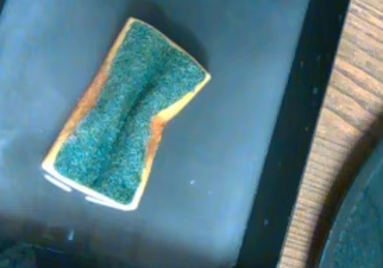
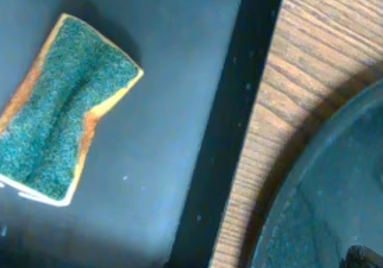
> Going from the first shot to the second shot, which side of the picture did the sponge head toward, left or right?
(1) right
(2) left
2
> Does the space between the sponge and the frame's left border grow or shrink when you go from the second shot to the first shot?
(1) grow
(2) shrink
1
